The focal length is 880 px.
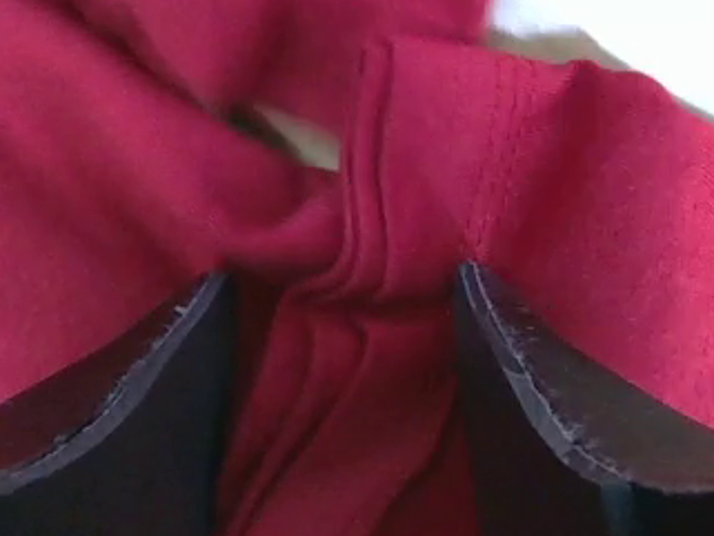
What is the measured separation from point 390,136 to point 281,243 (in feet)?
0.080

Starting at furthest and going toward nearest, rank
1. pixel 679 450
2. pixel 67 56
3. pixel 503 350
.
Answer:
pixel 67 56, pixel 503 350, pixel 679 450

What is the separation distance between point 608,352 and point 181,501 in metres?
0.070

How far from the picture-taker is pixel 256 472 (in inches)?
5.75

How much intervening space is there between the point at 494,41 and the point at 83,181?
7.2 centimetres

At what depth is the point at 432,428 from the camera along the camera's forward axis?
0.495ft

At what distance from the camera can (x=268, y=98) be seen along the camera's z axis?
0.471 ft

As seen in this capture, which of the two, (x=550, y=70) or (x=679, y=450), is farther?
(x=550, y=70)

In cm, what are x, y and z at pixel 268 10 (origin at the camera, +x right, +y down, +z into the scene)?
(-1.4, -4.1, 13.5)

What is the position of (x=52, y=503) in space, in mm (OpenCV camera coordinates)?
(-24, 18, 72)

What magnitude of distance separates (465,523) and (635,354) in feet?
0.128

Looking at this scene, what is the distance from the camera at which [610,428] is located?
0.270 feet

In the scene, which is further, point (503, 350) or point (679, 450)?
point (503, 350)

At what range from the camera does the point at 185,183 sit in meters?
0.139

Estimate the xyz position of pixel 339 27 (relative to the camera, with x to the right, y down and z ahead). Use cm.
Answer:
(-0.3, -3.8, 13.7)

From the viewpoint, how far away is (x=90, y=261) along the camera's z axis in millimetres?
142

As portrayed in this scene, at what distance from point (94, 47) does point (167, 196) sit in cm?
2.6

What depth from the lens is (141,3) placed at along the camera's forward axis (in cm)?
13.2

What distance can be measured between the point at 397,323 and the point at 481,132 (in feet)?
0.113

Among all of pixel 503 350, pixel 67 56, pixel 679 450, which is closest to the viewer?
pixel 679 450

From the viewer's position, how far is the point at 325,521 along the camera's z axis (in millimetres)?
147

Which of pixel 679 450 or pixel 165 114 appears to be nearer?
pixel 679 450

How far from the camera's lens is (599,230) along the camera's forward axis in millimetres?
142
